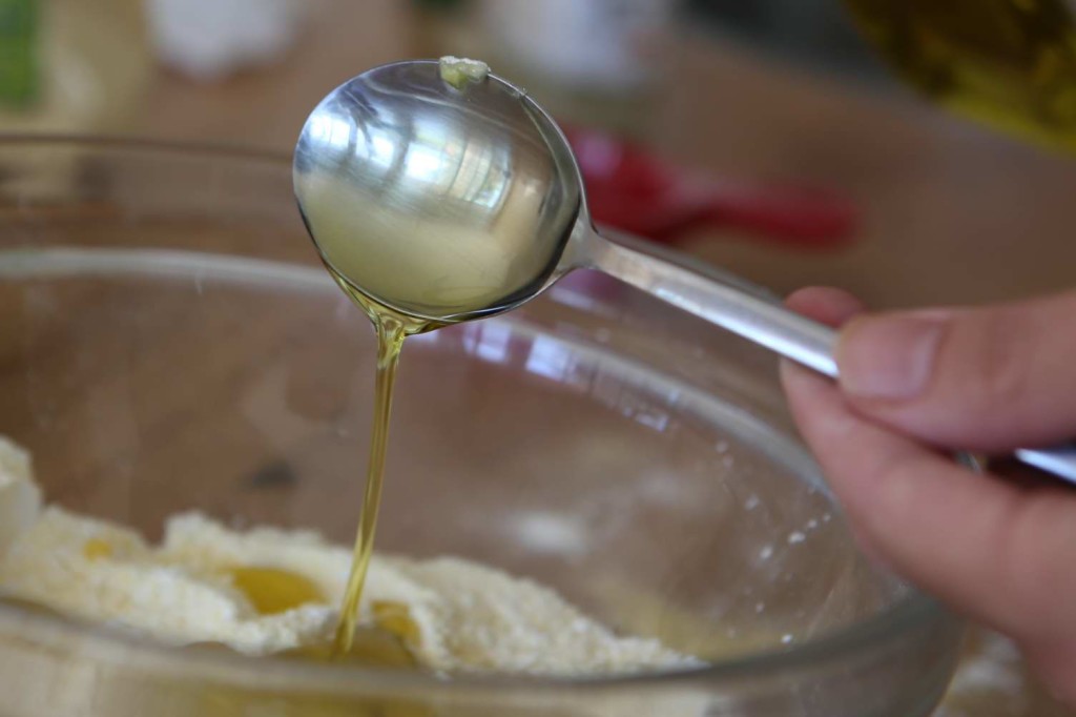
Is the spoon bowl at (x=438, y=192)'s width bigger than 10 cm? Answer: No.
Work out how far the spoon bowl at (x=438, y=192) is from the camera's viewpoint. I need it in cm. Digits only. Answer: 32.3
